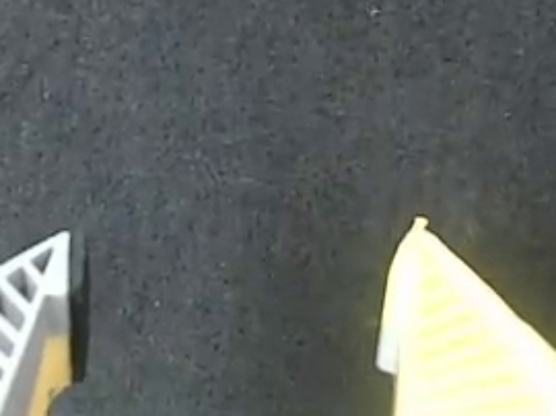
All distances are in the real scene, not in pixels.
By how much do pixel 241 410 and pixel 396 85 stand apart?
71 mm

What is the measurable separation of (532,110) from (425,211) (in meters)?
0.03

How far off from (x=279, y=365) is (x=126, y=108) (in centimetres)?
5.9

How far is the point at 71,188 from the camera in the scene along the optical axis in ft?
0.61

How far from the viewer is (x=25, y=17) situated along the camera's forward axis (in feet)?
0.63

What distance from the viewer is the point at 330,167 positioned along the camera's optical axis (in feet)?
0.62

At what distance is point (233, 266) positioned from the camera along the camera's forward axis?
0.604 ft

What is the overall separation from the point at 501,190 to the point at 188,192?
60mm

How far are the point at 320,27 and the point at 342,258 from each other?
0.05m

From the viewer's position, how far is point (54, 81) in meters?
0.19

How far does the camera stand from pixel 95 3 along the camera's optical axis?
0.19 metres

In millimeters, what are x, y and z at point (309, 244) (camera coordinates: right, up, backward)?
(6, -7, -186)

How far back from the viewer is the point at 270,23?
19.5 centimetres

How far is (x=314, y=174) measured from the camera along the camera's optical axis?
0.620 ft

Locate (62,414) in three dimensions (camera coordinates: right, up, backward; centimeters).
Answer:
(-4.0, -3.9, -17.6)

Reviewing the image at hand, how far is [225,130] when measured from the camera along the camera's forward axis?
0.622ft

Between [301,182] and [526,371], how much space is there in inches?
3.48

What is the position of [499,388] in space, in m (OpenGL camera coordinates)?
(0.022, -0.018, -0.105)
